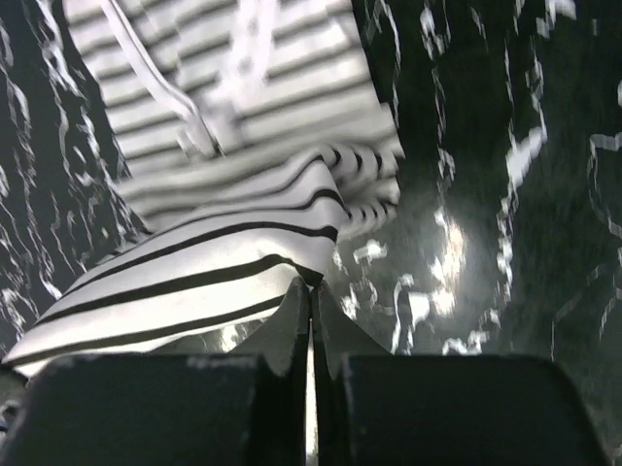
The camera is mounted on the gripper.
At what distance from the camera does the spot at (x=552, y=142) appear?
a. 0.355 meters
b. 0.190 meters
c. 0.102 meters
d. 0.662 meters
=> b. 0.190 meters
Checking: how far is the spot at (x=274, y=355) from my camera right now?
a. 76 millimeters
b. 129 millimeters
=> a. 76 millimeters
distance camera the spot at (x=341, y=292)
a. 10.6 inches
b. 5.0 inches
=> a. 10.6 inches
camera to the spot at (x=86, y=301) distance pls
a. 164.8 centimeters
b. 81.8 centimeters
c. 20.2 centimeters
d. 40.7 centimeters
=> c. 20.2 centimeters
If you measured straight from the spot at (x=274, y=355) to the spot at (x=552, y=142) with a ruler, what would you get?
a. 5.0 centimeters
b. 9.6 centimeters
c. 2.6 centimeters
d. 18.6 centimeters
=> d. 18.6 centimeters
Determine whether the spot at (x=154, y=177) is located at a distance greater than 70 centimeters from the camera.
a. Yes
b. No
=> b. No
